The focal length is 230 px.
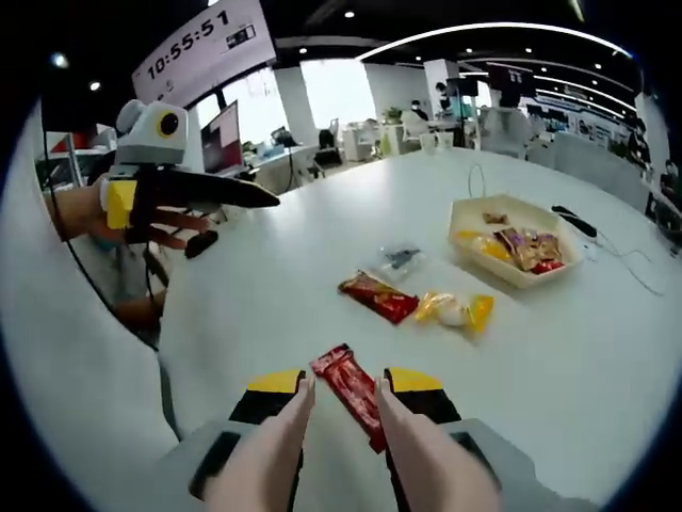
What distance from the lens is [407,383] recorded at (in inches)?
3.42

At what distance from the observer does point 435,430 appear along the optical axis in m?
0.052

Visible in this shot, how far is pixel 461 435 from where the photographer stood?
49mm

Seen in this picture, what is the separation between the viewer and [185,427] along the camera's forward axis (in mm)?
173

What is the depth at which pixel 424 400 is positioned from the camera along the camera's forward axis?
0.244 feet

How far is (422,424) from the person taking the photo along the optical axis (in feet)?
0.185

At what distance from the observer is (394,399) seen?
0.251ft

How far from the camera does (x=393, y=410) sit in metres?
0.069

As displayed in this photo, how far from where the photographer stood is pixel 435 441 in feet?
0.154
